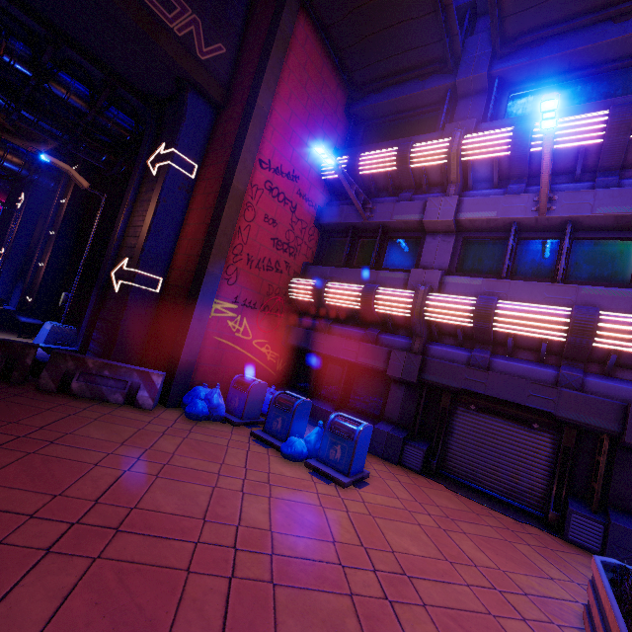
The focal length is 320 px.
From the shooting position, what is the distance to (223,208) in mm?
8695

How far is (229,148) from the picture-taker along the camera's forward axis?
9578 millimetres

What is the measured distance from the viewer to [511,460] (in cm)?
762

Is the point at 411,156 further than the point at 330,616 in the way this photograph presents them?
Yes

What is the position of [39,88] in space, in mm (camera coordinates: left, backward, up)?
(8809, -10086, 7265)

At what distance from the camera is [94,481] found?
4293 millimetres

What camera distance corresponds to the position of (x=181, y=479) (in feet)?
16.1

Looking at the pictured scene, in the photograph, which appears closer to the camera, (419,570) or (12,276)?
(419,570)

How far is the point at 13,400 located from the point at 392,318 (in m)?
9.02

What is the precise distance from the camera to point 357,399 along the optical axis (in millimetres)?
10320

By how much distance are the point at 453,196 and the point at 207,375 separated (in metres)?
8.85

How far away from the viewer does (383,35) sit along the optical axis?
10.1 meters

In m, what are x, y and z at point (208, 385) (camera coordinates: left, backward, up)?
(3.17, -9.34, -2.06)

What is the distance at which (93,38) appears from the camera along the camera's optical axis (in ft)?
29.3

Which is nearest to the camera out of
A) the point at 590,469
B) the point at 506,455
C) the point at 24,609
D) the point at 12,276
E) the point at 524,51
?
the point at 24,609

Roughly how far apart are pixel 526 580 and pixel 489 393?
12.5 ft

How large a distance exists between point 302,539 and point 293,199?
384 inches

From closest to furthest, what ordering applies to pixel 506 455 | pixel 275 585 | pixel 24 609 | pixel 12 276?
pixel 24 609, pixel 275 585, pixel 506 455, pixel 12 276

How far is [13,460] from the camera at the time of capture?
4.29 m

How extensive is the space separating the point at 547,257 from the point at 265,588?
930 cm

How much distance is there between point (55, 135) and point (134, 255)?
18.2ft

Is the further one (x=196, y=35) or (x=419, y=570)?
(x=196, y=35)

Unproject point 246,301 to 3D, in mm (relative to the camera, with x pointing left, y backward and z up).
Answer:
(2200, -9984, 452)
